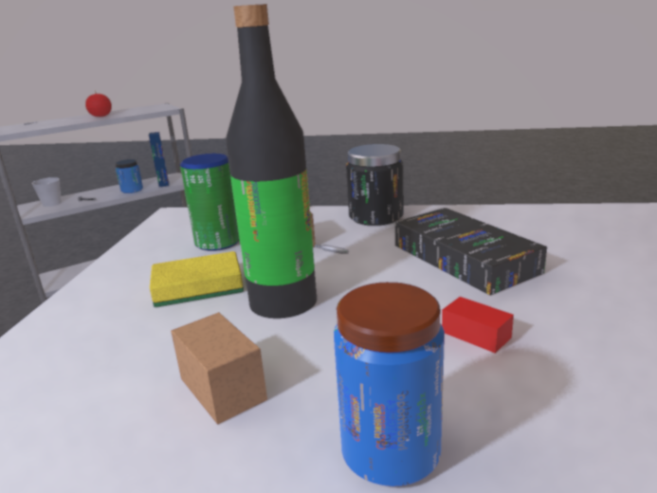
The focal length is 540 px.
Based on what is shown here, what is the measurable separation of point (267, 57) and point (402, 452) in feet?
1.151

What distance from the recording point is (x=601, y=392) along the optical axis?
16.98 inches

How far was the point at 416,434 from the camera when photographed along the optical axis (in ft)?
1.109

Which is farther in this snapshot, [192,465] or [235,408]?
[235,408]

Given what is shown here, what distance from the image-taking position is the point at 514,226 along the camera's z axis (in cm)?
75.5

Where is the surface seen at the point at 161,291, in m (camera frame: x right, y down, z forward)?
(-0.185, 0.050, 0.598)

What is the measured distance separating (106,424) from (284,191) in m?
0.253

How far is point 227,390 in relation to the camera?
1.374 ft

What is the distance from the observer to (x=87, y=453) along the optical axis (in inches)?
15.94

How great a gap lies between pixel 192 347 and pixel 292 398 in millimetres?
93

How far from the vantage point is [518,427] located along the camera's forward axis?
0.402 metres

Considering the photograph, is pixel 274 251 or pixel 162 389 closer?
pixel 162 389

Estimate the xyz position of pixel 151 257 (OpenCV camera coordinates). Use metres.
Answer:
(-0.242, 0.015, 0.734)

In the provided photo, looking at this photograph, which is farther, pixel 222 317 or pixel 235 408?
pixel 222 317

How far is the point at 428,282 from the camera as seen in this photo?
62.0 cm

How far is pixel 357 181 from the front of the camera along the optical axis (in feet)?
2.503

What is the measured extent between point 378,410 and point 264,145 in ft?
0.878
